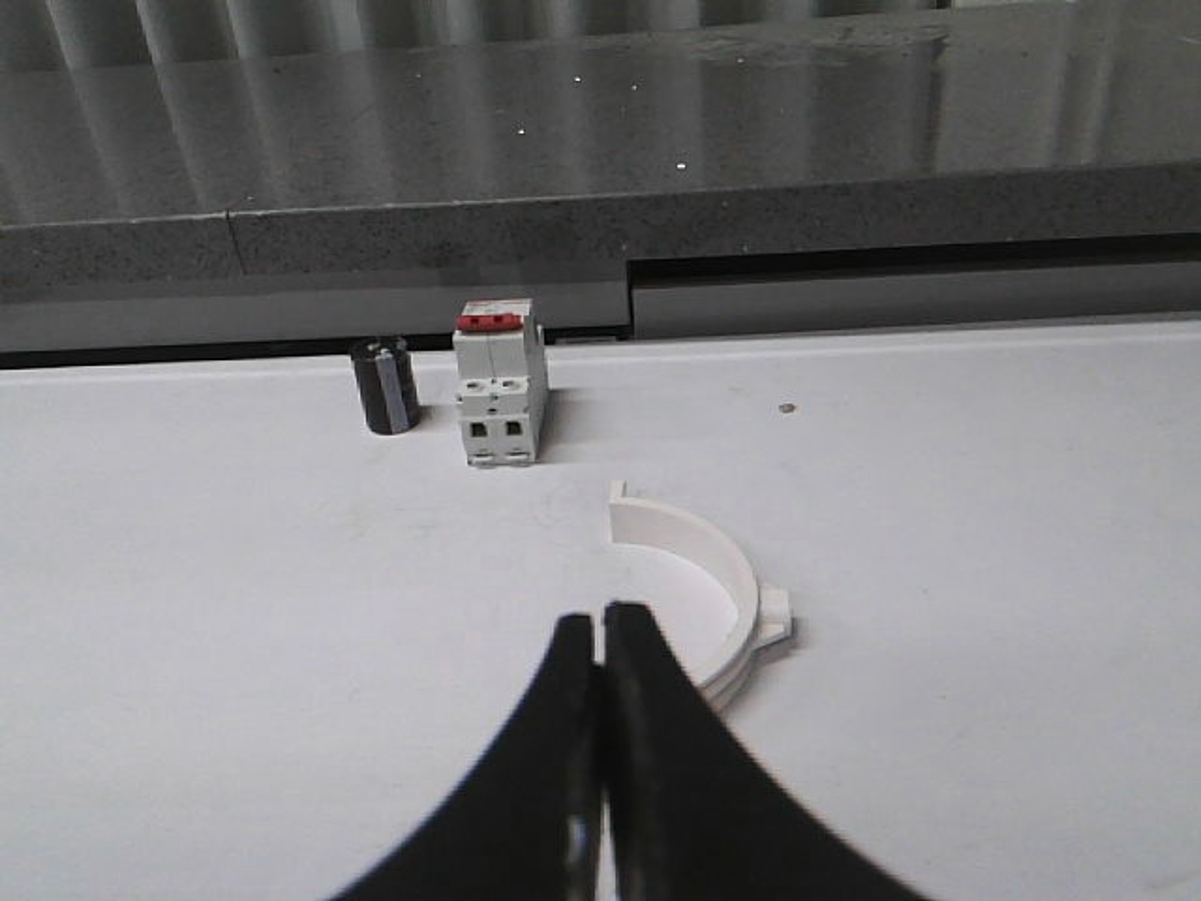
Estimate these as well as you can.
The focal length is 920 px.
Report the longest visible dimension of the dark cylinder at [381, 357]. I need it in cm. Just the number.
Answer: 5.2
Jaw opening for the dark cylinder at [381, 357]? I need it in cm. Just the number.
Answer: 2.9
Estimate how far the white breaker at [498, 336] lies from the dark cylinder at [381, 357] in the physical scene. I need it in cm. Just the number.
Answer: 7.4
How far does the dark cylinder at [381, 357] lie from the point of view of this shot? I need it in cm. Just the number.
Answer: 48.3
